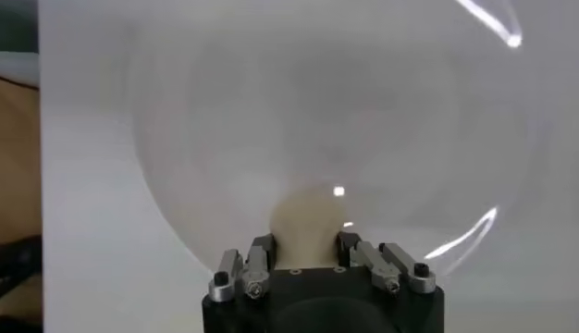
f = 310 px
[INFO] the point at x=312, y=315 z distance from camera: 0.126 meters
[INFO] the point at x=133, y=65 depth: 0.245 meters
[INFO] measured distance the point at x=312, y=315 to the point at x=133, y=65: 0.230 meters
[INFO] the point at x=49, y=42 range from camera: 0.238 meters
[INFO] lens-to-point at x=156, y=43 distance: 0.241 meters
